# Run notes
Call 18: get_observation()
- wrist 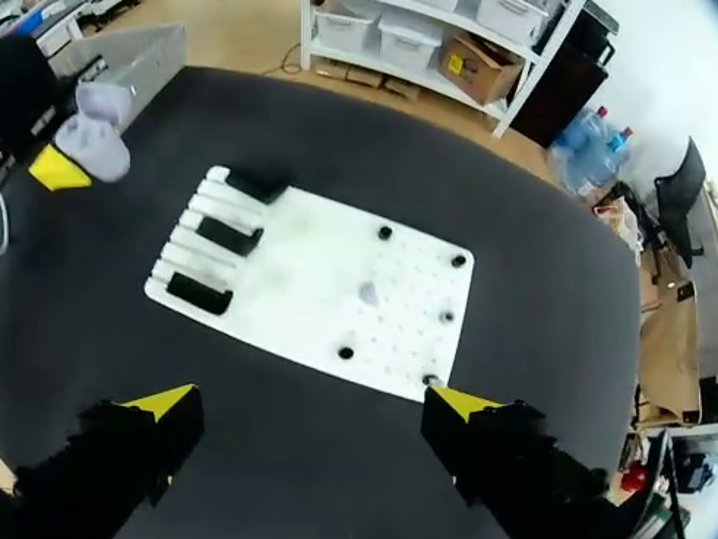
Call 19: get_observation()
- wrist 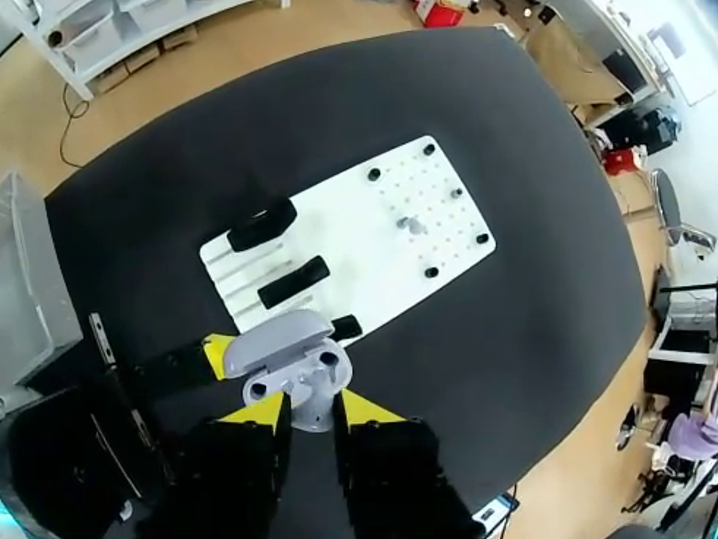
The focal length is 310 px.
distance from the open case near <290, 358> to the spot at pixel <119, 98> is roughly 63.7 inches
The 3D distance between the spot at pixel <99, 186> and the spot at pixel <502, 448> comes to 24.2 inches.
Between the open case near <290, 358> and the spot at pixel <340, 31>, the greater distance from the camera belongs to the spot at pixel <340, 31>.
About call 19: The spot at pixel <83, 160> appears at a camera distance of 35.7 inches.
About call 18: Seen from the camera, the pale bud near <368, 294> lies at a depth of 9.7 inches.
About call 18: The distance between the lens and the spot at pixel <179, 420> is 3.0 inches.
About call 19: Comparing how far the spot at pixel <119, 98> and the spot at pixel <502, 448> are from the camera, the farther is the spot at pixel <119, 98>.
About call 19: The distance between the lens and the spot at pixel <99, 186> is 10.5 inches.
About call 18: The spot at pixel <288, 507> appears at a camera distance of 8.1 inches.
